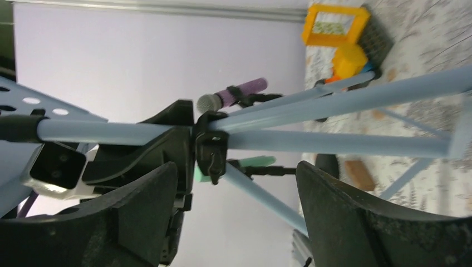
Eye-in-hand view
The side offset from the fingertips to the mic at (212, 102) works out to 6 centimetres left.
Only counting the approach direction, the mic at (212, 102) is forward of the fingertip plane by 32 centimetres.
